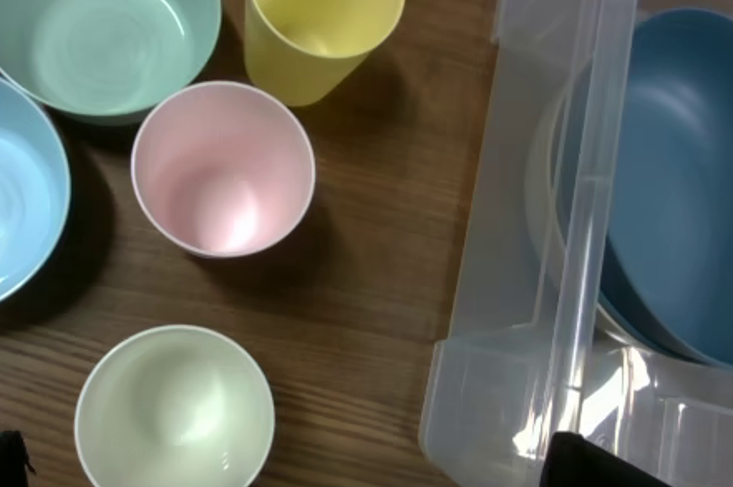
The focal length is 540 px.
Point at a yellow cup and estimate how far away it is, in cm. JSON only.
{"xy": [322, 10], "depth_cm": 31.3}
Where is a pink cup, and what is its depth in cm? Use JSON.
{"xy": [223, 151], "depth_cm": 28.7}
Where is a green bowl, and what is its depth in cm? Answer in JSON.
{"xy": [97, 35], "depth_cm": 30.4}
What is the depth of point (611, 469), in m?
0.077
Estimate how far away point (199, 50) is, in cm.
29.7
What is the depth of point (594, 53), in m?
0.219
